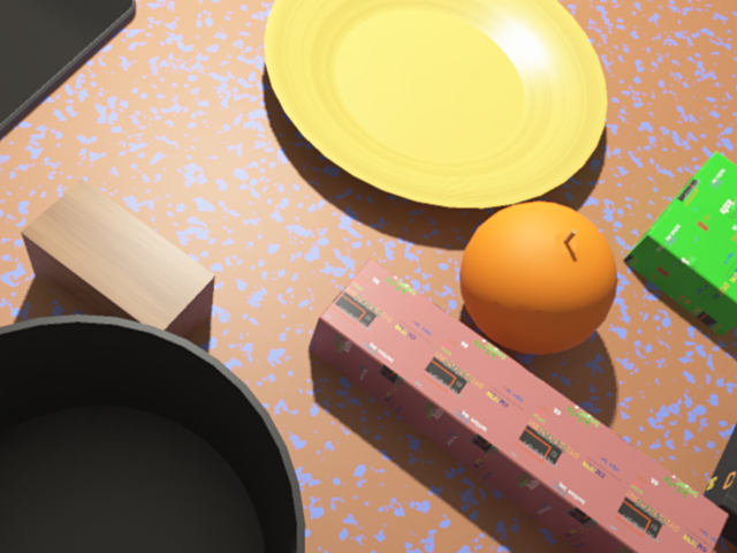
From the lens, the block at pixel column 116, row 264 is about 15.1 inches away.
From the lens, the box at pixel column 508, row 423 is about 15.5 inches away.
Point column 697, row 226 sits 19.1 inches from the camera.
